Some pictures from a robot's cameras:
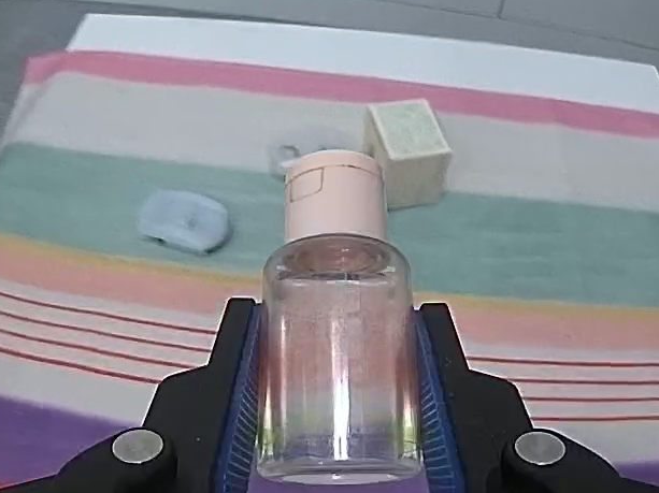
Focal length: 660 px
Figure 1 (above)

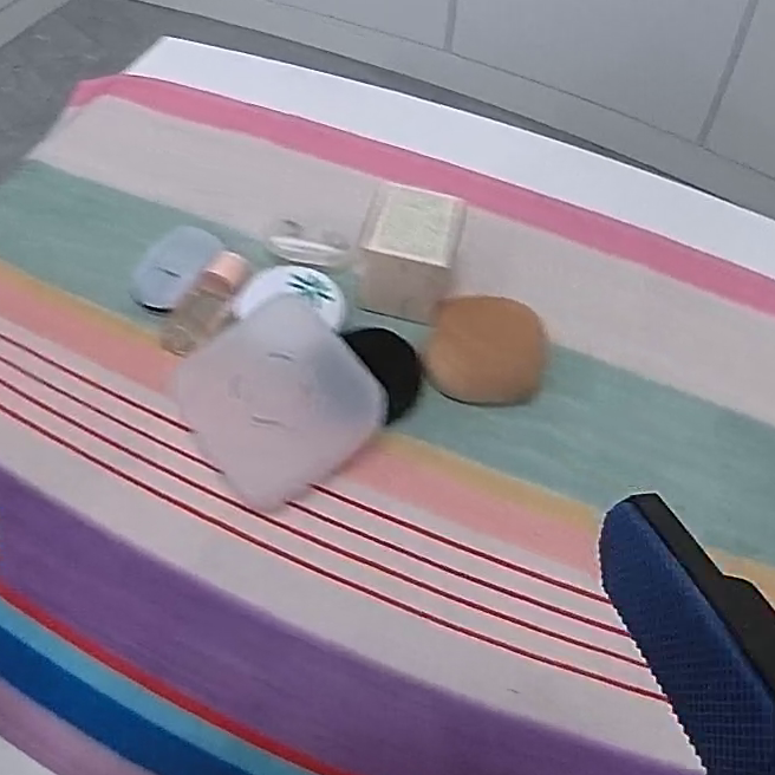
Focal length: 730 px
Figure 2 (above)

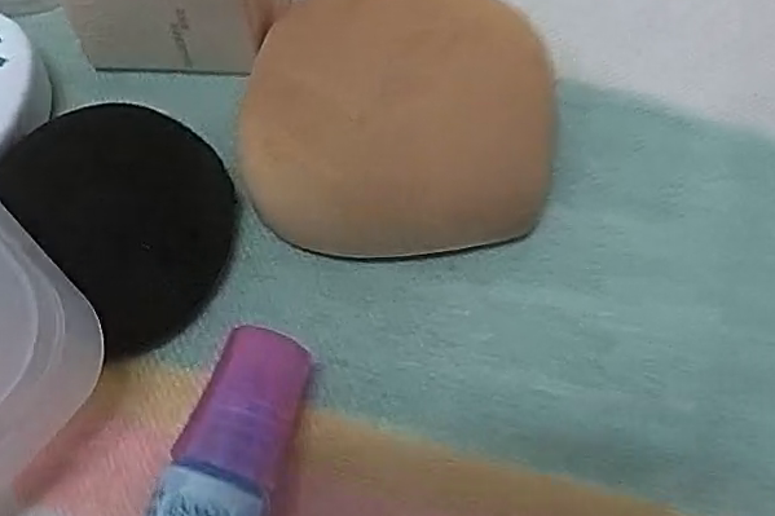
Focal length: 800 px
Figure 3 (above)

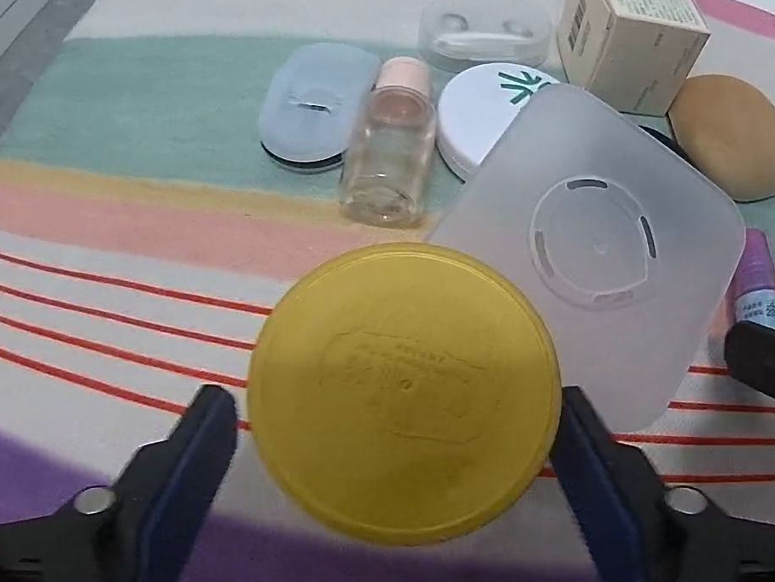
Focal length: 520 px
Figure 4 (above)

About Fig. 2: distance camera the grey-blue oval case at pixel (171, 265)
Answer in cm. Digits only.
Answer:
40.3
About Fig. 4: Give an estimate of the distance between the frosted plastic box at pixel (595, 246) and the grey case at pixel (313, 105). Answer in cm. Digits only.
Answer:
11.0
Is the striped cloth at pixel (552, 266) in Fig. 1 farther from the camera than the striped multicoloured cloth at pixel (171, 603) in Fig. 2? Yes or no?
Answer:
Yes
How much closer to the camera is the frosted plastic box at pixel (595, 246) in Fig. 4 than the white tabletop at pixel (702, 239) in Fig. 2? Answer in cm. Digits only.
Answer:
28.9
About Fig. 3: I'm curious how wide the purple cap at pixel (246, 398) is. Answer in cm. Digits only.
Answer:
1.5
